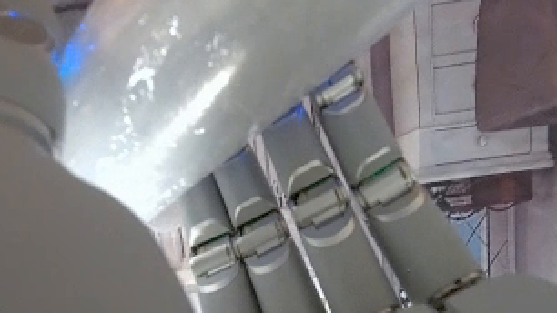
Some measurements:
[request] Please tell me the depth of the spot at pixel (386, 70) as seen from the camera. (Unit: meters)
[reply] 0.55 m.
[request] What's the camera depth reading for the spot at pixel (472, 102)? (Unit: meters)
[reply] 0.56 m.
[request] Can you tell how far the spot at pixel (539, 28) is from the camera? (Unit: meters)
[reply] 0.57 m.
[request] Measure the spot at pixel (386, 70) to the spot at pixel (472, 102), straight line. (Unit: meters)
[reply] 0.12 m.
